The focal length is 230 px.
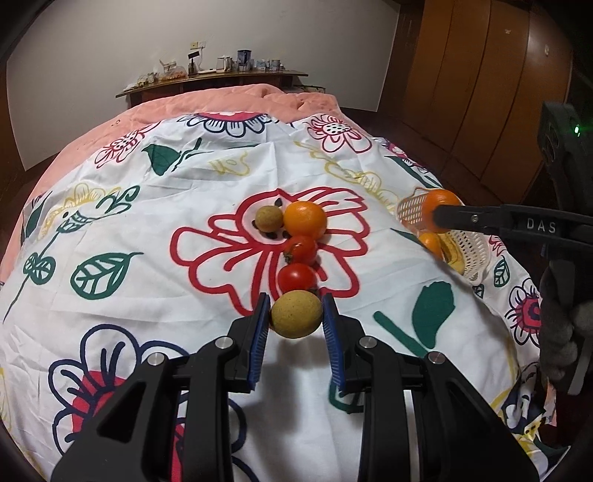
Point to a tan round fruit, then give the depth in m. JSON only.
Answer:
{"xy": [296, 314], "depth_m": 0.108}

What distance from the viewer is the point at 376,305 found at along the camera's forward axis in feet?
0.518

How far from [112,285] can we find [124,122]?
42.28 inches

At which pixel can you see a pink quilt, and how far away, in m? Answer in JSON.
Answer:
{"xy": [237, 98], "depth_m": 0.710}

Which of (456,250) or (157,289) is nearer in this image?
(157,289)

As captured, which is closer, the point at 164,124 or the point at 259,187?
the point at 259,187

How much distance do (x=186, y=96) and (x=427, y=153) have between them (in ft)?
6.679

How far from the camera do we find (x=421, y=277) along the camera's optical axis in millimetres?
166

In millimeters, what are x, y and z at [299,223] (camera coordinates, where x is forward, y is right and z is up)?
(201, 5, 17)

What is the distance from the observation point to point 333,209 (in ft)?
0.784

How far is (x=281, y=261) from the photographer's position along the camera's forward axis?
0.654 ft

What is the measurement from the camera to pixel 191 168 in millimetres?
257

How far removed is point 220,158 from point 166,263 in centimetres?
17.8

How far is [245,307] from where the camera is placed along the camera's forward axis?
15.7cm

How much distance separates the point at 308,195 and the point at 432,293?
17.0 cm

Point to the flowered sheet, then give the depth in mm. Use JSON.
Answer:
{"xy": [148, 223], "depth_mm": 189}

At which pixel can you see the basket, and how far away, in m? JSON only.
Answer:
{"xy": [470, 248], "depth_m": 0.323}

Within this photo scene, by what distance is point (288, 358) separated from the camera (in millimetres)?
133

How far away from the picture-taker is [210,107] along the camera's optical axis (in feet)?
2.304

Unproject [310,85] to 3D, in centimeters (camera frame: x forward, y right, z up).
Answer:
(247.7, 20.8, 207.7)

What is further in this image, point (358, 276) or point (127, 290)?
point (358, 276)
